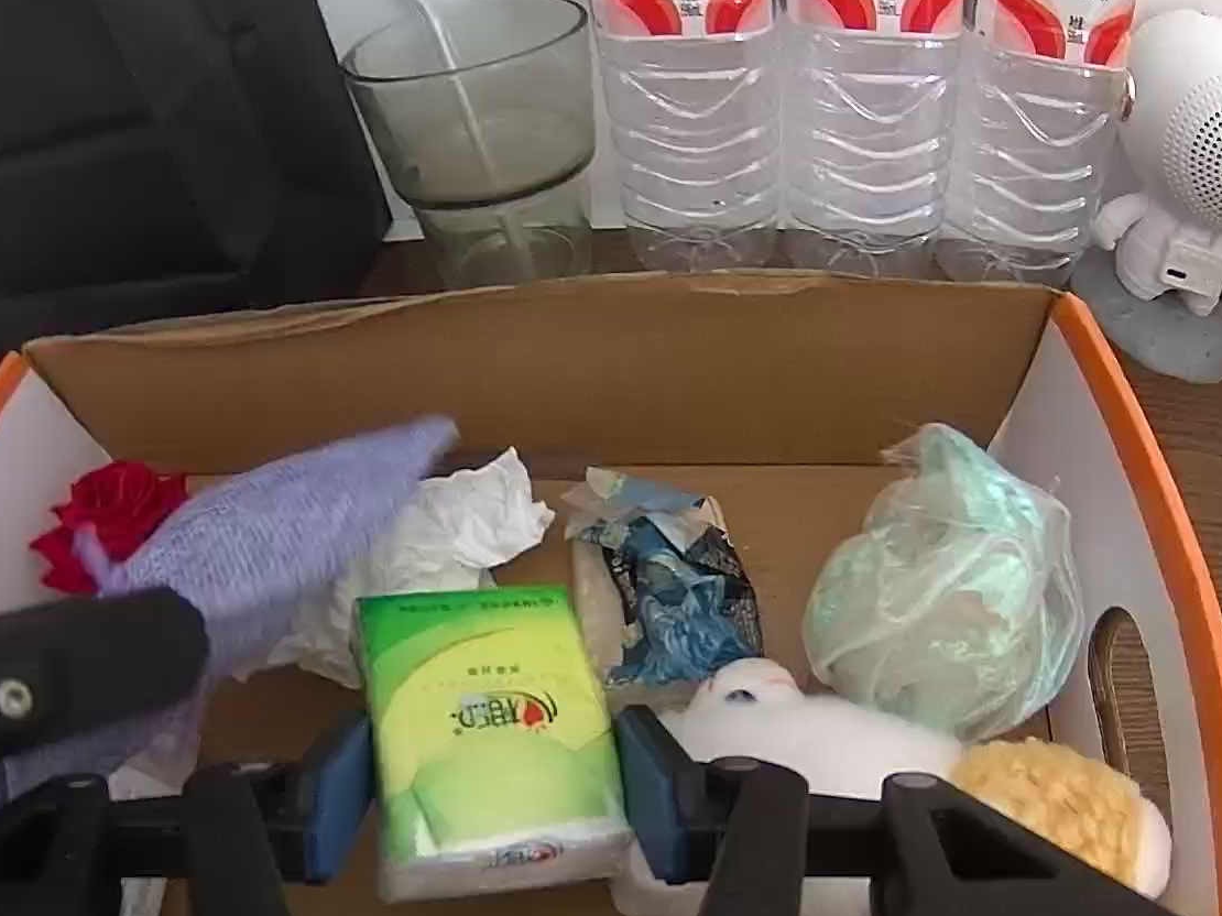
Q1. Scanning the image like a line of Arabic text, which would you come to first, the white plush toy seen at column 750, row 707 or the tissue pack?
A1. the white plush toy

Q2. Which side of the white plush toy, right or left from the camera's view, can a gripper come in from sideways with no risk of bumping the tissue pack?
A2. right

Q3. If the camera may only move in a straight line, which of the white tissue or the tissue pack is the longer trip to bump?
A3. the white tissue

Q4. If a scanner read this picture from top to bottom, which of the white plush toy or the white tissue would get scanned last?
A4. the white plush toy

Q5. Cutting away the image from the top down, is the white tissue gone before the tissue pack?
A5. yes

